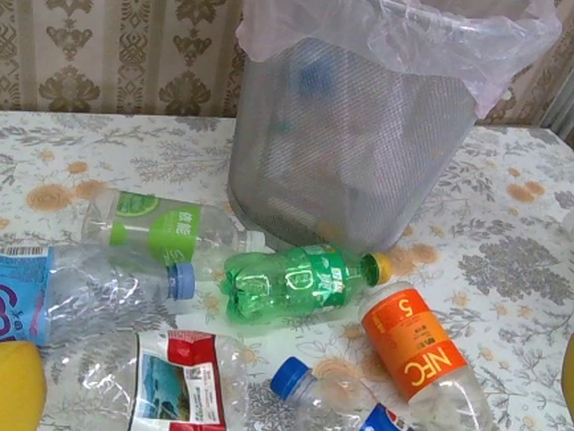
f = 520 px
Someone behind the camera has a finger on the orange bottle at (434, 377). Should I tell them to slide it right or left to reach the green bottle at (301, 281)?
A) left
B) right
A) left
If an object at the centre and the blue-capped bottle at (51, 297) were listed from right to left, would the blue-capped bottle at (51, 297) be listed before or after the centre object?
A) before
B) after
B) after
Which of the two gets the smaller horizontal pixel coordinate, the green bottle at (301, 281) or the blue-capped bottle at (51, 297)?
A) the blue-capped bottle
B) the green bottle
A) the blue-capped bottle
